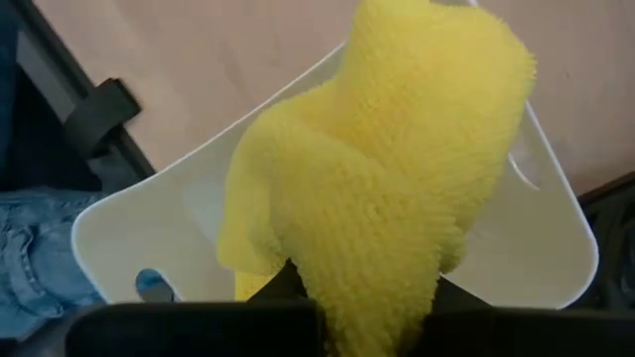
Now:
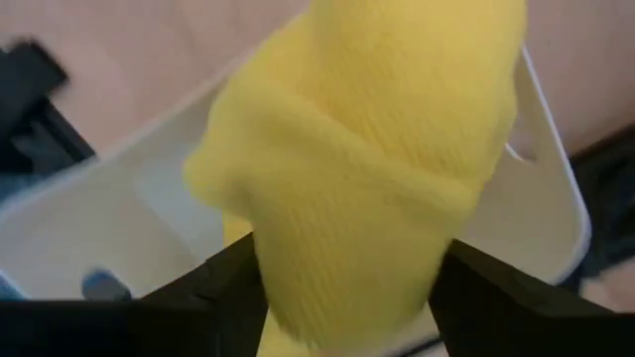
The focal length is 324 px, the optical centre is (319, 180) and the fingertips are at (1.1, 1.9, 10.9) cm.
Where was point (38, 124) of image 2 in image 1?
[114, 146]
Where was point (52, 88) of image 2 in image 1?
[127, 118]
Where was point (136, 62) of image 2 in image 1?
[195, 96]
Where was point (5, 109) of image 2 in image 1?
[88, 133]
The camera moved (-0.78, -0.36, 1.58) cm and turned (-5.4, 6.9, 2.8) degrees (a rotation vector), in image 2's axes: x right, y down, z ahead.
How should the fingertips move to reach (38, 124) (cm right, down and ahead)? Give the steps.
In image 1: (114, 146)
Lens distortion: small
Corrected for the turn = (114, 146) rotated by (5.4, -6.9, -2.8) degrees = (49, 122)
Parallax in x = 49 - 38 = 11 px
Pixels from centre = 49 - 319 = -270 px
Depth = (focal length × move right - pixels from centre × move ahead) / parallax = (324 × (-0.78) - (-270) × 1.58) / 11 = (-252.72 - (-426.6)) / 11 = 173.88 / 11 = 15.8 cm
Right of the camera ≈ -13.9 cm
Down from the camera ≈ -2.8 cm
From the fingertips = (right, down, depth) - fingertips = (-13.9, -2.8, 15.8) - (1.1, 1.9, 10.9) = (-15.0, -4.7, 4.9) cm
Is that point where the fingertips would close? no
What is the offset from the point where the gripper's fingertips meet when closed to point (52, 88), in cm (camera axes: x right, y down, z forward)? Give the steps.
In image 1: (127, 118)
Lens distortion: small
Corrected for the turn = (127, 118) rotated by (5.4, -6.9, -2.8) degrees = (61, 90)
Parallax in x = 61 - 52 = 9 px, too small to triangulate
Depth ≈ 15.9 cm
Right of the camera ≈ -13.3 cm
Down from the camera ≈ -4.5 cm
From the fingertips = (right, down, depth) - fingertips = (-13.3, -4.5, 15.9) - (1.1, 1.9, 10.9) = (-14.4, -6.4, 5.0) cm
Is that point where the fingertips would close? no
